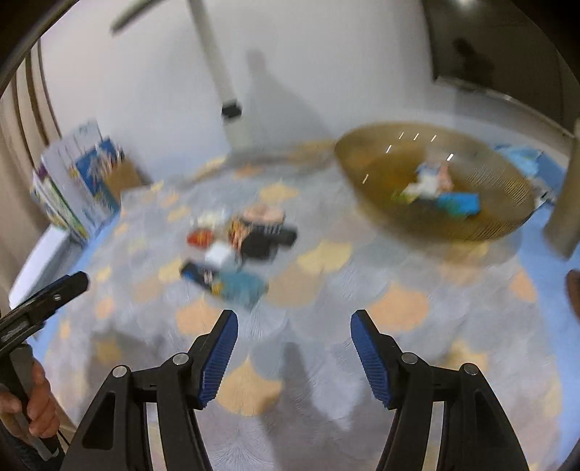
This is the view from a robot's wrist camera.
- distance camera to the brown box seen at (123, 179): 43.2 centimeters
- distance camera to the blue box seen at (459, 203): 21.3 centimeters
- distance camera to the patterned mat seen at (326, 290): 19.9 centimeters
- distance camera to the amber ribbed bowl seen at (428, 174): 18.7 centimeters
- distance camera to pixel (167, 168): 49.0 centimeters
